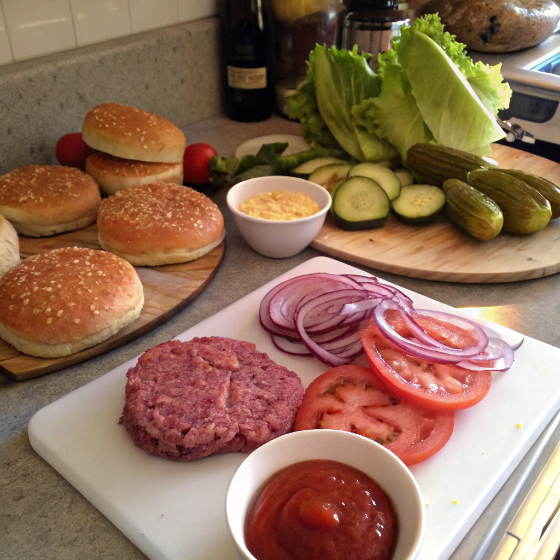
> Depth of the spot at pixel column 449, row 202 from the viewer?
approx. 75 cm
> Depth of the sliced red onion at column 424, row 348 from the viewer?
approx. 54 cm
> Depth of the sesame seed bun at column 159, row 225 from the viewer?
approx. 67 cm
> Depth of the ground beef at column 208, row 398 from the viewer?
approx. 51 cm
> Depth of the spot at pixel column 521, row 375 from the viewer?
approx. 57 cm
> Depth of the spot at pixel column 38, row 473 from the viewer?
approx. 51 cm
